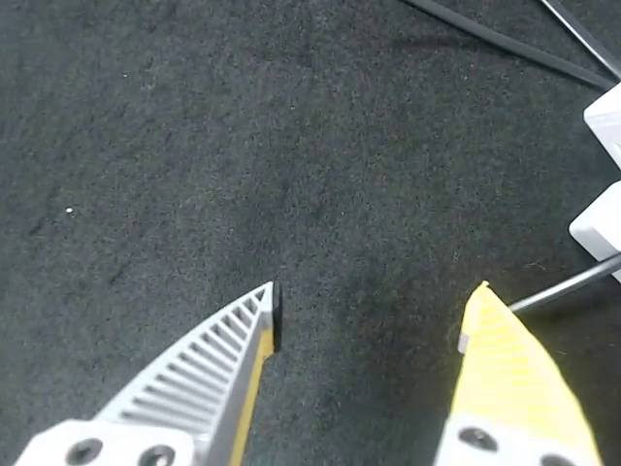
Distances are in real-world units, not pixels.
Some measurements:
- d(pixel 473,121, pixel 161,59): 134 millimetres.
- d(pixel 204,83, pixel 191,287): 87 millimetres.
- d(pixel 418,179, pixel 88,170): 136 millimetres.
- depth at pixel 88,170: 185 millimetres.
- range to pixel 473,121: 180 millimetres.
